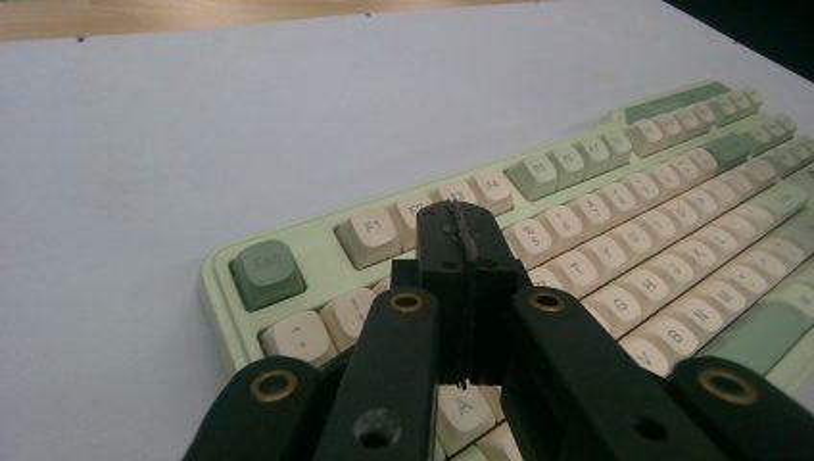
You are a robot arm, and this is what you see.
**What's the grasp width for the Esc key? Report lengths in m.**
0.019 m.

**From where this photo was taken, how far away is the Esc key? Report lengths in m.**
0.128 m.

